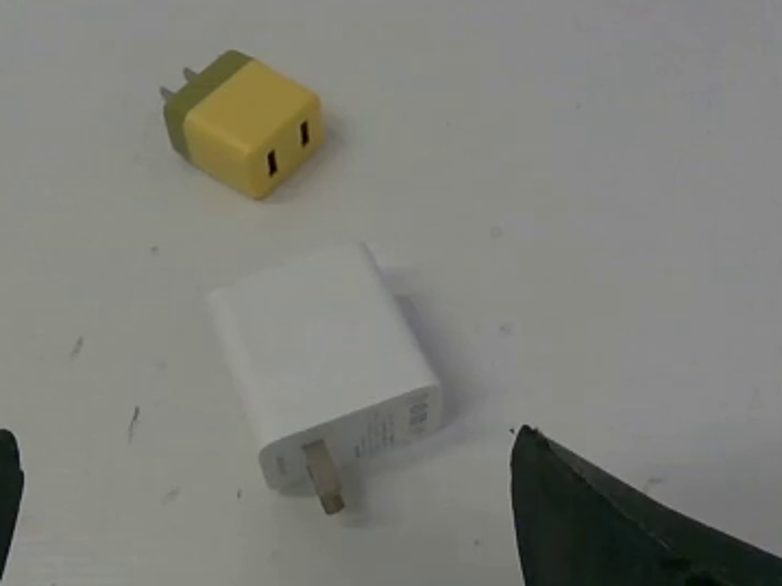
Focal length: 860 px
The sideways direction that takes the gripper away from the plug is right.
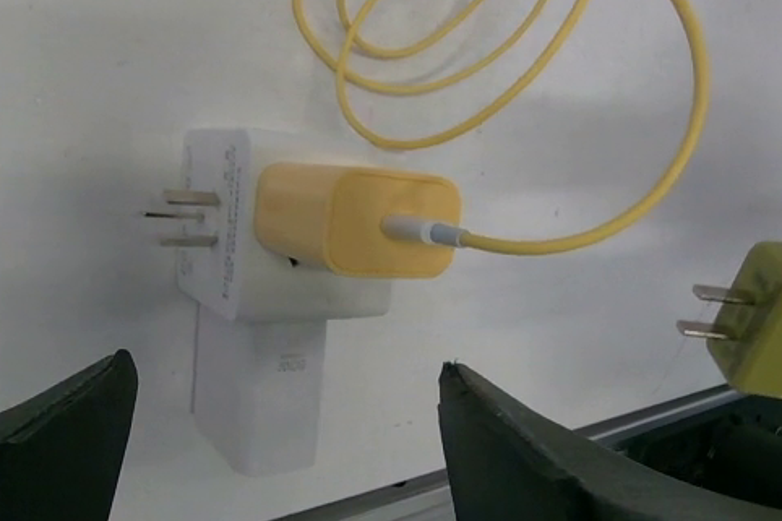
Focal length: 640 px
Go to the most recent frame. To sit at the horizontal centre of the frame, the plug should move left.
